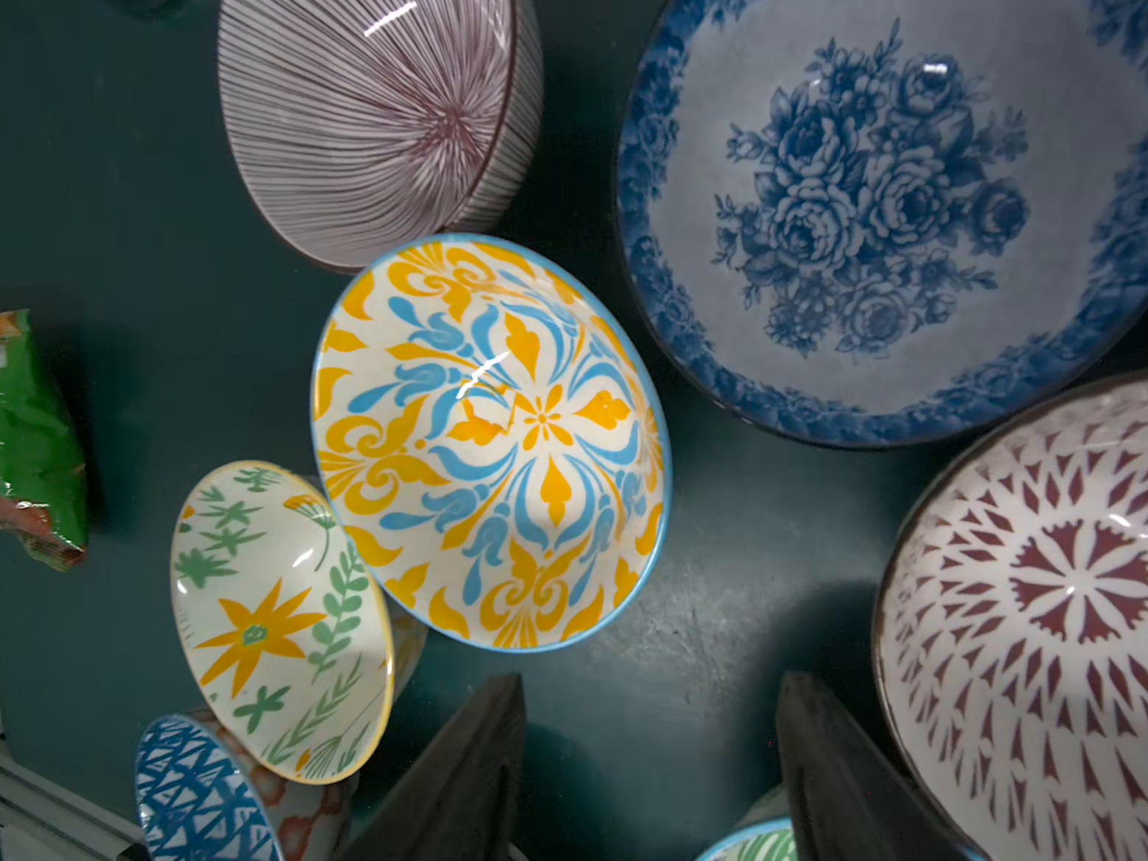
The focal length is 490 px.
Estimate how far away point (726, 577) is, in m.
0.189
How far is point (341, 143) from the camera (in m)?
0.195
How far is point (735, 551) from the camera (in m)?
0.187
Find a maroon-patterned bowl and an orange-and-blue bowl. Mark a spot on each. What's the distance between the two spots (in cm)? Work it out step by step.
Maroon-patterned bowl: at (1110, 604), depth ≈ 13.9 cm
Orange-and-blue bowl: at (490, 444), depth ≈ 20.1 cm
Gap in the image plane ≈ 19.6 cm
Depth gap = 20.1 - 13.9 = 6.2 cm
Straight-line distance = √(gap in the image plane² + depth gap²) = √(19.6² + 6.2²) = 20.6 cm
